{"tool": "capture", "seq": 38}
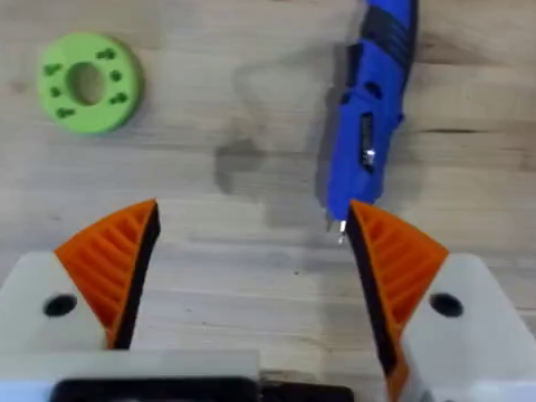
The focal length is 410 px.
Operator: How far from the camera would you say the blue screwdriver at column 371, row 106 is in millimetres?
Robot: 350 millimetres
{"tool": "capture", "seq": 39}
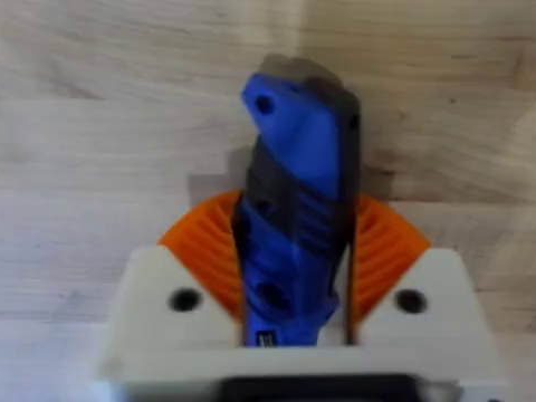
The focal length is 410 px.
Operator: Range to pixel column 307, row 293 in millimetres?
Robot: 196 millimetres
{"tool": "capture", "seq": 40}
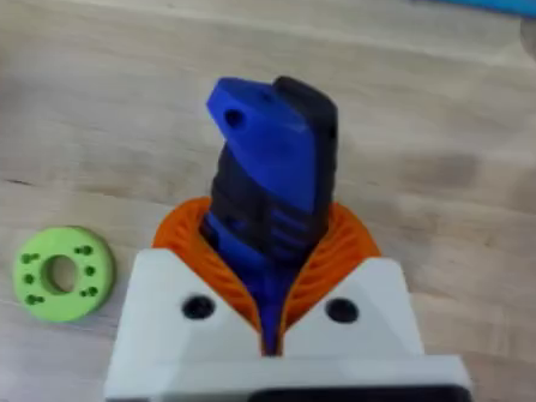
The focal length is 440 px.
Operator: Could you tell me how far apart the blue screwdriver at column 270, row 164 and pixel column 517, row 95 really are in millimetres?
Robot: 396 millimetres
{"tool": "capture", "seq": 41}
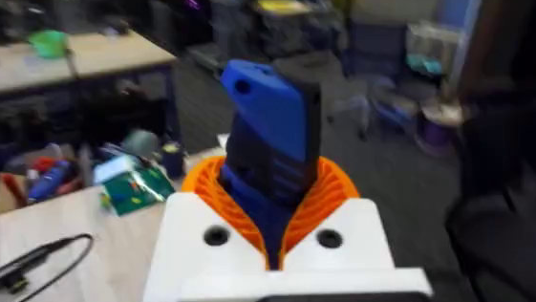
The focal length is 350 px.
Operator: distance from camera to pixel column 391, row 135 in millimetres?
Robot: 3410 millimetres
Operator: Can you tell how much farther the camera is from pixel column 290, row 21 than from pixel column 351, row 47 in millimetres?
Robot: 1799 millimetres
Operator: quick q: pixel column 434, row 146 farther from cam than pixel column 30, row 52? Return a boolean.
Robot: True
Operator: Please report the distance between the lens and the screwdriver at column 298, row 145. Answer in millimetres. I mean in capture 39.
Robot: 178 millimetres
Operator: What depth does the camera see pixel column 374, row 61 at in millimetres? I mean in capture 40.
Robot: 457 millimetres
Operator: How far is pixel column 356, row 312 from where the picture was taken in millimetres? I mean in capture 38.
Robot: 440 millimetres
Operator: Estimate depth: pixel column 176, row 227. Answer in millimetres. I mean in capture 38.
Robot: 417 millimetres
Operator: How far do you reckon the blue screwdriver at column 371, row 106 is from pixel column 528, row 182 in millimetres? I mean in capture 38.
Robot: 185 millimetres
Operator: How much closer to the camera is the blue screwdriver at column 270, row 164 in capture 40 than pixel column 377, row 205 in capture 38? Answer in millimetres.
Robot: 246 millimetres
